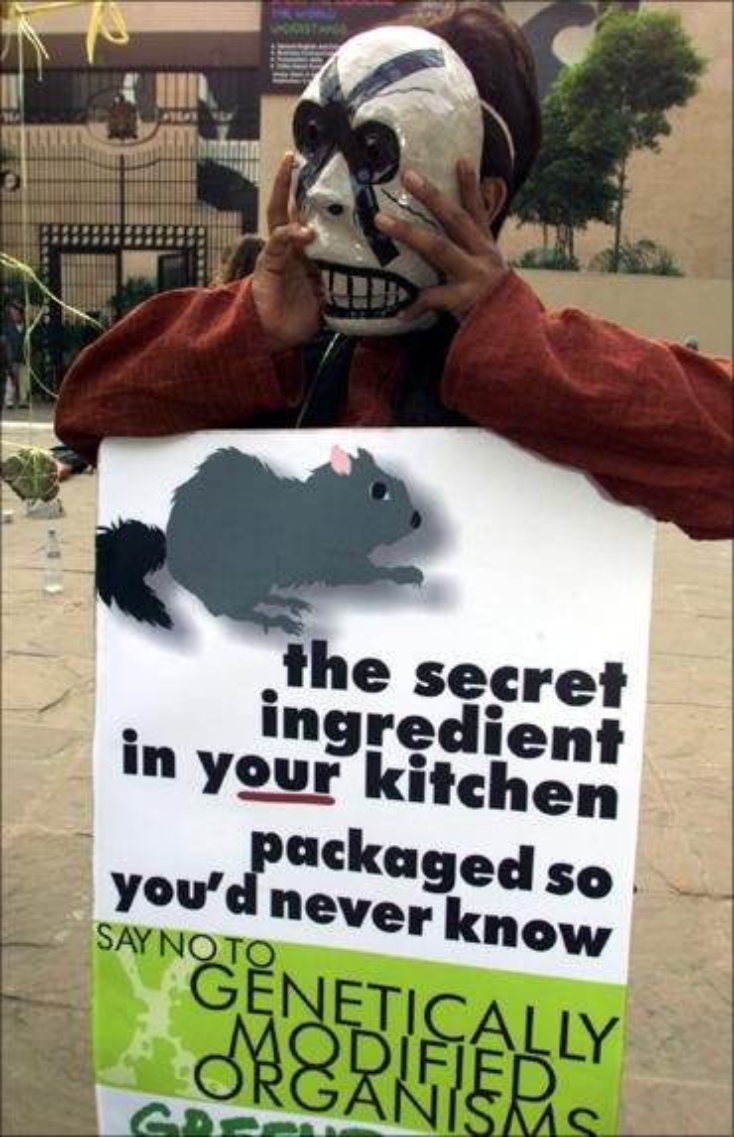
**Can you tell whether the skull mask at x=369, y=161 is broader than 10 cm? True or false?**
true

**Length of the skull mask at x=369, y=161? Report lengths in cm.**
29 cm

